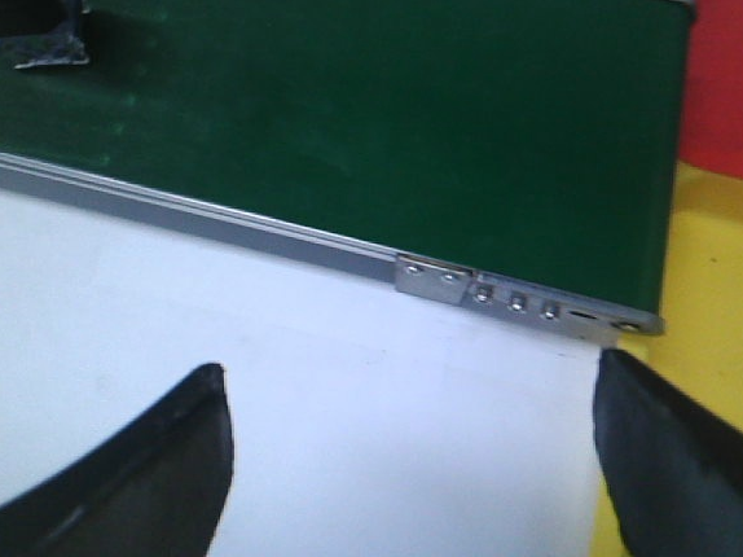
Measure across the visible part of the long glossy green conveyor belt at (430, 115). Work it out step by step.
Real size ≈ 26.5 cm
Opposite edges: (90, 47), (673, 164)
Size in pixels = √((673 - 90)² + (164 - 47)²) = 595 px
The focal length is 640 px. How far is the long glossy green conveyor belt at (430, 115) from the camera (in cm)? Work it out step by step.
Depth = focal length · real size / size in pixels = 640 · 26.5 / 595 = 28.5 cm
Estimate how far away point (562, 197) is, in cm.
27.4
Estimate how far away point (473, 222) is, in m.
0.270
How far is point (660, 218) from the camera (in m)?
0.272
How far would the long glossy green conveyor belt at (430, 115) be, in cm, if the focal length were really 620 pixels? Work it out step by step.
Depth = focal length · real size / size in pixels = 620 · 26.5 / 595 = 27.6 cm
